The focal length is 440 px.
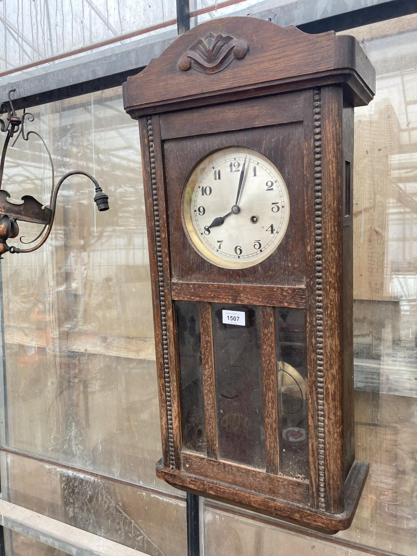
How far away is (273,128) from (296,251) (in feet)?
0.72

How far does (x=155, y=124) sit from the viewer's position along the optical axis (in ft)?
2.83

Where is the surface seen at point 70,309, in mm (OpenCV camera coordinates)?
(-489, 112, 1552)

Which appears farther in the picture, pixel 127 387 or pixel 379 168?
pixel 127 387

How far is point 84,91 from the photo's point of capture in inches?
48.3

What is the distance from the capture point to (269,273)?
79 centimetres

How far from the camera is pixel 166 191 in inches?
34.5

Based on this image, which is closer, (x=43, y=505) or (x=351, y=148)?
(x=351, y=148)

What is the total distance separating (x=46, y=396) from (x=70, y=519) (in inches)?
18.2

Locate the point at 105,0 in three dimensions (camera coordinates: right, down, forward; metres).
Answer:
(-0.33, -0.88, 1.38)

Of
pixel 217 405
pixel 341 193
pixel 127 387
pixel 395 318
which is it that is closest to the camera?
pixel 341 193

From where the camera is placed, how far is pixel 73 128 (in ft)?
4.84

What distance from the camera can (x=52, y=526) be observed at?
5.15ft

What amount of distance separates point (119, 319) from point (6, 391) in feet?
2.12

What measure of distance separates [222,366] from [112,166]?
83 cm

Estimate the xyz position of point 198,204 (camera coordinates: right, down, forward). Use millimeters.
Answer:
(-19, -145, 860)

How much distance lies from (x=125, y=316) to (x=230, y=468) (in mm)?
686

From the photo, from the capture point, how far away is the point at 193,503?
4.38ft

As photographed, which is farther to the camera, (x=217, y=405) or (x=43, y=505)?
(x=43, y=505)

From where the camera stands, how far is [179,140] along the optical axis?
85 cm

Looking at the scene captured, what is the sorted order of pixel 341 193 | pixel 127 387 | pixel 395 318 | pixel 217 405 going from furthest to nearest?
pixel 127 387 > pixel 395 318 > pixel 217 405 > pixel 341 193

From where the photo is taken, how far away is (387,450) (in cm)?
109

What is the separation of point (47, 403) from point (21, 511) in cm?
43
